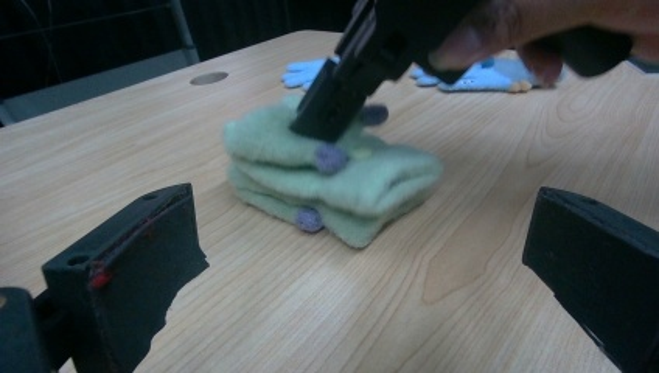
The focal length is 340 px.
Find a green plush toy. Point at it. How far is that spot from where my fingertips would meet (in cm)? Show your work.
Where the fingertips would meet: pixel (358, 209), depth ≈ 11.4 cm
Green plush toy: pixel (339, 187), depth ≈ 16.9 cm
Ahead = object depth − fingertip depth = 16.9 − 11.4 = 5.5 cm
Right of the fingertips ≈ -0.5 cm
Down from the fingertips ≈ -0.7 cm
Straight-line distance = √(ahead² + right² + down²) = √(5.5² + (-0.5)² + (-0.7)²) = 5.6 cm
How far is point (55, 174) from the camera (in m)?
0.28
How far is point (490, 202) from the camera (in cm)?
19.4
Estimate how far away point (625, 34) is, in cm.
13.7
